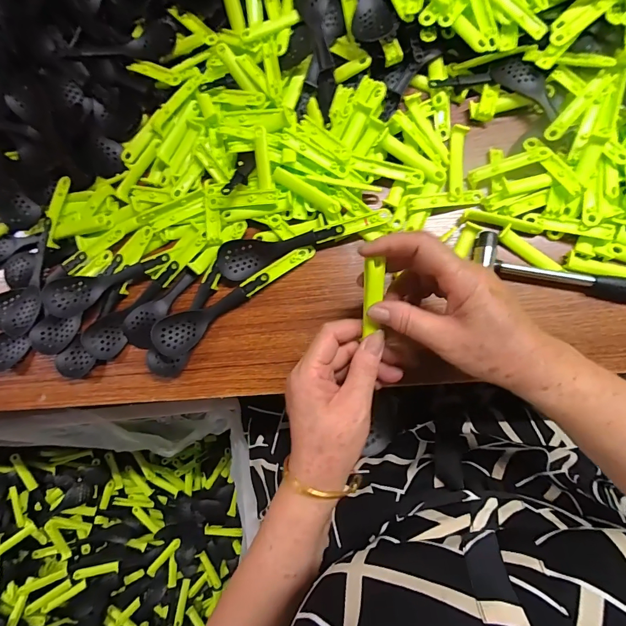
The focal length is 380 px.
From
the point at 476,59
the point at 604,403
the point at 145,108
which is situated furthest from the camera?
the point at 145,108

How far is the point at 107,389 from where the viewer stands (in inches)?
15.87

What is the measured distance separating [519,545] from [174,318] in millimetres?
335

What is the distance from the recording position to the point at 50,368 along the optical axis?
0.399m

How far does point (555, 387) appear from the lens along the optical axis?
0.840ft

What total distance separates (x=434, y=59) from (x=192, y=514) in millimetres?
836

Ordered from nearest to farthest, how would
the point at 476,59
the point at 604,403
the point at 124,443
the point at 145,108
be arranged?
the point at 604,403, the point at 476,59, the point at 145,108, the point at 124,443

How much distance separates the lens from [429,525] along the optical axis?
30.4 centimetres

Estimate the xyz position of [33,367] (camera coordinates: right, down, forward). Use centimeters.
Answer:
(-30.6, 5.9, 41.2)

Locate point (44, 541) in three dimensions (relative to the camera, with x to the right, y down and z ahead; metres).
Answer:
(-0.500, 0.425, 0.700)

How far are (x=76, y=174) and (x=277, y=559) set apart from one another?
0.421 m

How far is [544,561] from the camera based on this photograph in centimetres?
20.6

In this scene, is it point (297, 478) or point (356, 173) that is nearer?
point (297, 478)

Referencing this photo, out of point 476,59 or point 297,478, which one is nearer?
point 297,478

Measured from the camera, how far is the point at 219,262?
0.384 m

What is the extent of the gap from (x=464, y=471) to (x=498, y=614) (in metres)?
0.187

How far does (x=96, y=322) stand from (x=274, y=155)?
26.0 centimetres

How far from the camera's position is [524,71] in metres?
0.362

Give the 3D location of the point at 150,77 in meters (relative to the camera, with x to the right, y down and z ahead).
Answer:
(-0.175, -0.253, 0.405)

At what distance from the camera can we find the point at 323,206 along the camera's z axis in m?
0.380

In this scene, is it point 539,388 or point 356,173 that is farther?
point 356,173

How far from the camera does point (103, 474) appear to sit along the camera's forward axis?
29.61 inches

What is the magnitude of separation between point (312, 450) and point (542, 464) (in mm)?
280
